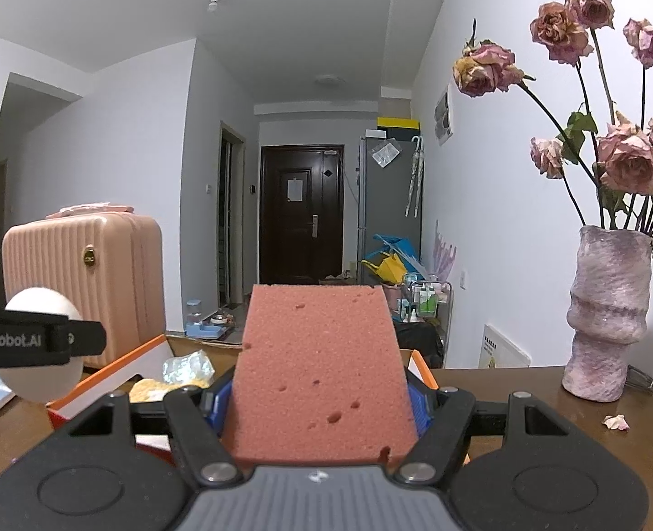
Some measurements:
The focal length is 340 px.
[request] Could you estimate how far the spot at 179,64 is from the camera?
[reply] 2.430 metres
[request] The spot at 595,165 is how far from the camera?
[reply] 0.315 metres
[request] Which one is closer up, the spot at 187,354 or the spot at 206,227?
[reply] the spot at 187,354
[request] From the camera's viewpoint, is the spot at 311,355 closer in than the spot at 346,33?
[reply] yes
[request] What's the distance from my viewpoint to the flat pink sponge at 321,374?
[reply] 0.119 metres
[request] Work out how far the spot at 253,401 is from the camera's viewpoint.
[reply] 0.107 metres
